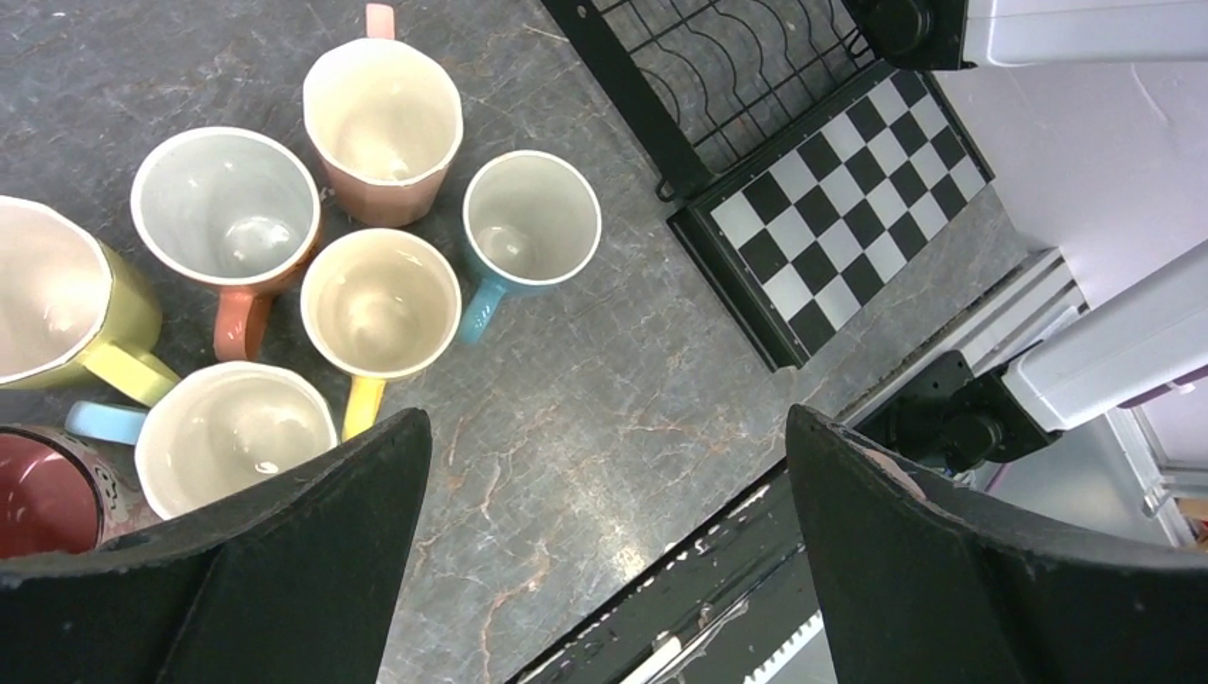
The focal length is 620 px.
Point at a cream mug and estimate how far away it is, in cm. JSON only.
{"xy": [379, 285], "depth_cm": 40.0}
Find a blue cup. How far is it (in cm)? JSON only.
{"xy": [103, 421], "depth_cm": 27.6}
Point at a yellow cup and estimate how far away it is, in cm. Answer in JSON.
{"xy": [56, 324], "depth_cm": 30.9}
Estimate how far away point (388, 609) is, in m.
0.121
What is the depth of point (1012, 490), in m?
0.605
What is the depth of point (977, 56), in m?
0.368
